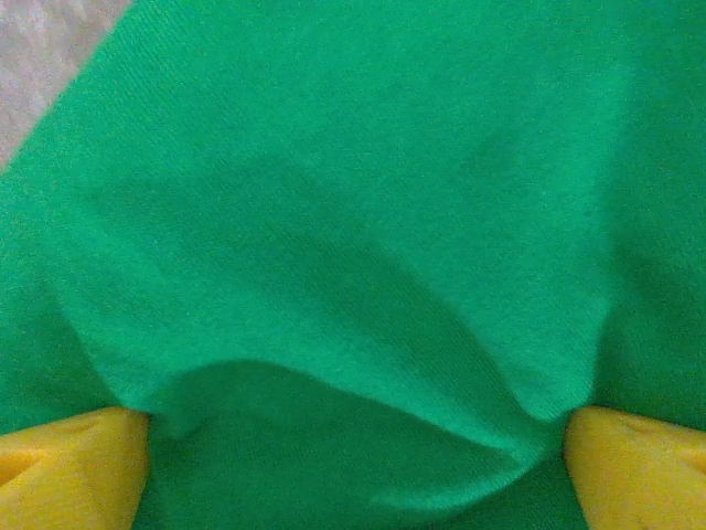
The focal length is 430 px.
Straight-line range from the fingertips to the green cloth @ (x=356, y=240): 1.6 inches.
